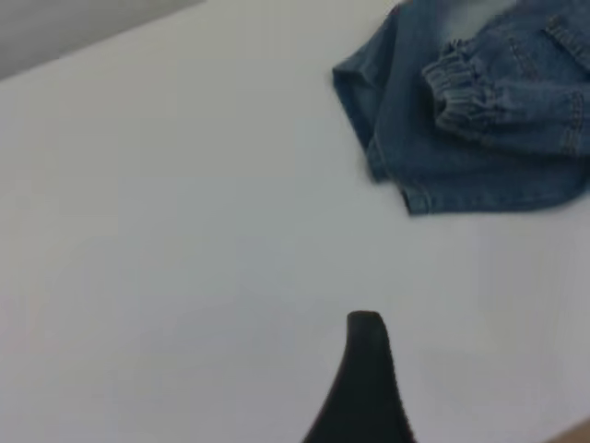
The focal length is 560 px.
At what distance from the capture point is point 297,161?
21.98 inches

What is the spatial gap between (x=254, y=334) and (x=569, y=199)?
0.302m

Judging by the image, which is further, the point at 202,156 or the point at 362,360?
the point at 202,156

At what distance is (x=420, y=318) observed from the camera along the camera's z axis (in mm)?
472

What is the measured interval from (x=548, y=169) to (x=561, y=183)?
0.056ft

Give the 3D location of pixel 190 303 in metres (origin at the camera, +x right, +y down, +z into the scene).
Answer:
(-0.097, 0.066, 0.497)

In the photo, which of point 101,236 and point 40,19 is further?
point 40,19

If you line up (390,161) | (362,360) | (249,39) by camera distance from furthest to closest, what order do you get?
(249,39)
(390,161)
(362,360)

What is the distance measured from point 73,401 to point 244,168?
0.843 ft

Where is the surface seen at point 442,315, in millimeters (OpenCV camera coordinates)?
(117, 73, 472)

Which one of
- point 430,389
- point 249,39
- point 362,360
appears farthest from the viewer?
point 249,39

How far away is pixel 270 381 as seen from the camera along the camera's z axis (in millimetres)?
457

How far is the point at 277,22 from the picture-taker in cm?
65.2

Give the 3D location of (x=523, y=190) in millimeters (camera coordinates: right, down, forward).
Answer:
(200, -34, 512)

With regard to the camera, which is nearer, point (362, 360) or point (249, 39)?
point (362, 360)

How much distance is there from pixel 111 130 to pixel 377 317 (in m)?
0.343

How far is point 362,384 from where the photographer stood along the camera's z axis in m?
0.094

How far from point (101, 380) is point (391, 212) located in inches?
11.38

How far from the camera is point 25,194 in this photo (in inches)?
22.47

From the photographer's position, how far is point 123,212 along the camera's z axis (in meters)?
0.550

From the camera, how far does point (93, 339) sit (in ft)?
1.603

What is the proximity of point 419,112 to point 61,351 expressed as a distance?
389mm

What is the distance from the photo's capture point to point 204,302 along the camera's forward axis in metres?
0.496
